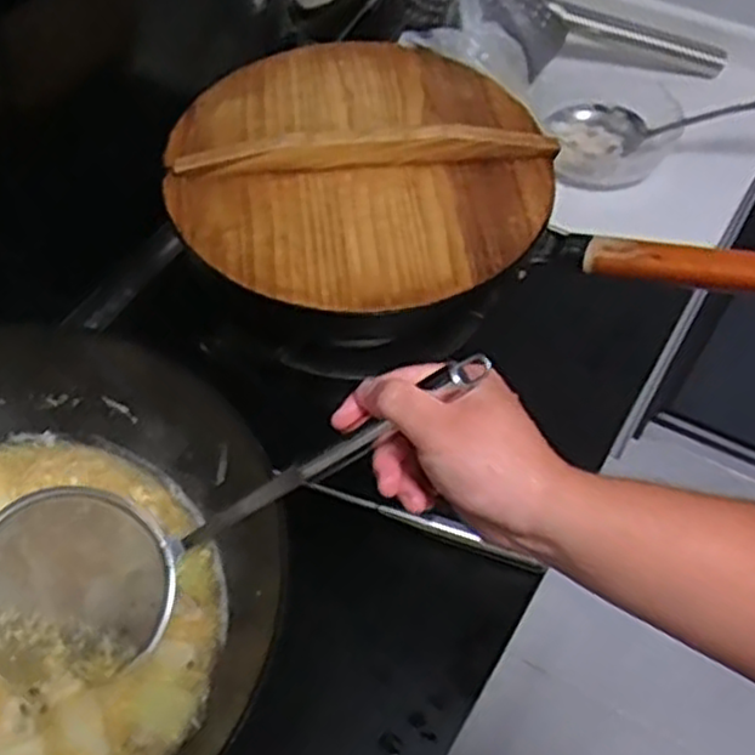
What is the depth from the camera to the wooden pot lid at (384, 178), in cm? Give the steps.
Edge pixels: (163, 180), (554, 180)
Actual size parallel to the image plane ≈ 31.6 cm
Apparent size = 554 − 163 = 391 px
Focal length ≈ 840 px
Distance from the camera = focal length × actual size / apparent size = 840 × 31.6 / 391 = 67.9 cm
